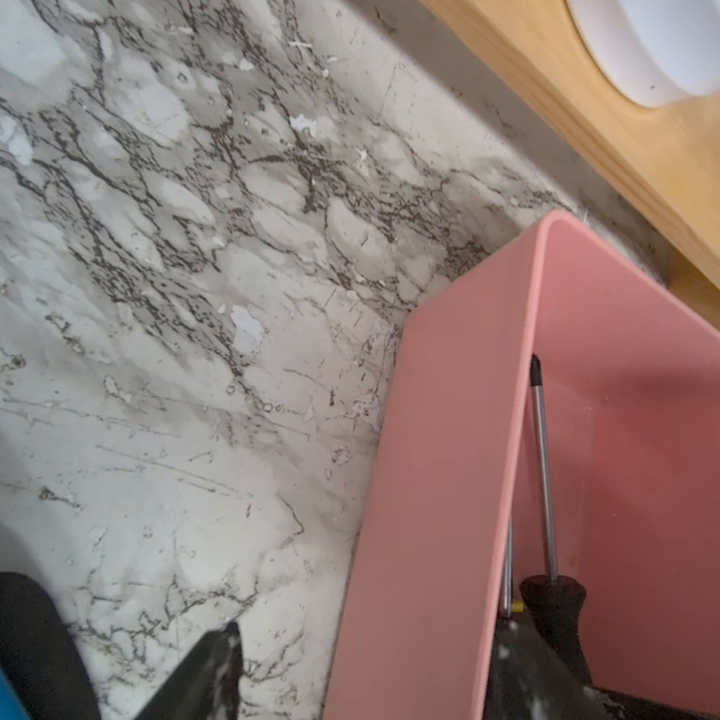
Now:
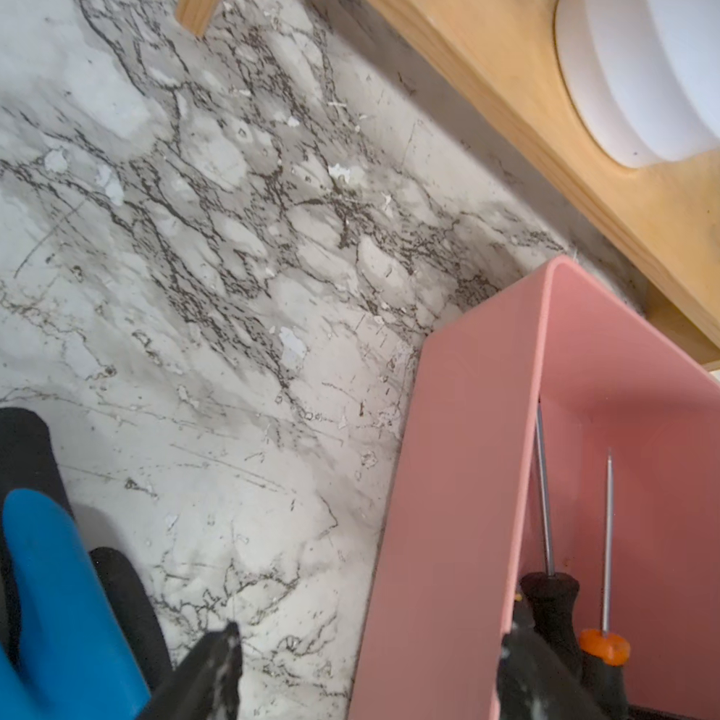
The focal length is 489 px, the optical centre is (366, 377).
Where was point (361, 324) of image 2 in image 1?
[331, 300]
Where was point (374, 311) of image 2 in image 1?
[346, 284]
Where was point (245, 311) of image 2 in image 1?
[188, 287]
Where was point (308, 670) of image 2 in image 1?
[269, 697]
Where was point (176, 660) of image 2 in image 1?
[107, 694]
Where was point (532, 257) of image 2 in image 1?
[532, 219]
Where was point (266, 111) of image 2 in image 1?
[212, 52]
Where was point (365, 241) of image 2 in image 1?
[335, 204]
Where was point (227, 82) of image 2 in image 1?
[162, 18]
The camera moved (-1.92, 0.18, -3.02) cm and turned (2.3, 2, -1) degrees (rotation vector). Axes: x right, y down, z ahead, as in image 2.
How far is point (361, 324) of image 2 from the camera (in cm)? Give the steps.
Same point in image 1: (331, 300)
Lens distortion: small
Without the rotation = (331, 300) rotated by (-2.3, -2, 1) degrees = (315, 319)
Disparity in x = 315 − 361 = -46 px
Pixels from centre = 315 − 366 = -51 px
Depth = (focal length × move right − pixels from centre × move ahead) ÷ disparity = (489 × (-1.92) − (-51) × (-3.02)) ÷ (-46) = (-938.88 − 154.02) ÷ (-46) = -1092.9 ÷ (-46) = 23.8 cm
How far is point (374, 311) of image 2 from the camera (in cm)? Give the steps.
Same point in image 1: (346, 284)
Lens distortion: small
Without the rotation = (346, 284) rotated by (-2.3, -2, 1) degrees = (331, 304)
Disparity in x = 331 − 374 = -43 px
Pixels from centre = 331 − 366 = -35 px
Depth = (focal length × move right − pixels from centre × move ahead) ÷ disparity = (489 × (-1.92) − (-35) × (-3.02)) ÷ (-43) = (-938.88 − 105.7) ÷ (-43) = -1044.58 ÷ (-43) = 24.3 cm
